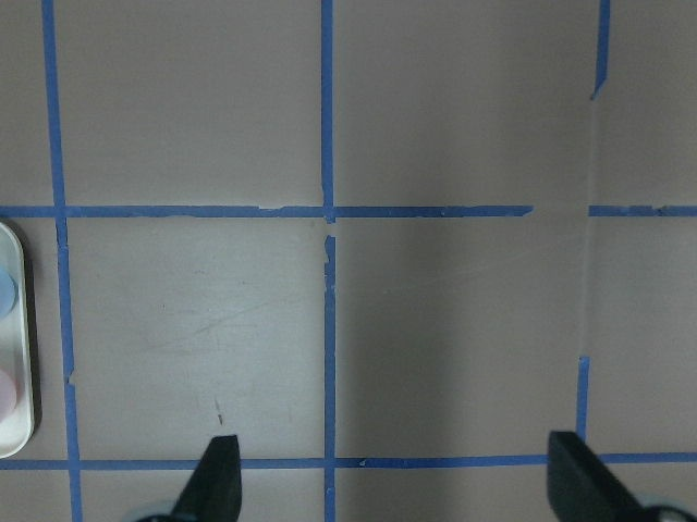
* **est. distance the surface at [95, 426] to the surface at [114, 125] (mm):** 279
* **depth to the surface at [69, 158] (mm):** 447
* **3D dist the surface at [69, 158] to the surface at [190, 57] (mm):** 140
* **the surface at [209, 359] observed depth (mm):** 470
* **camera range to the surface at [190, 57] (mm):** 440
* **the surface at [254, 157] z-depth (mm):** 451
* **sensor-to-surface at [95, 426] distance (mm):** 473
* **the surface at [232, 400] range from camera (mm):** 474
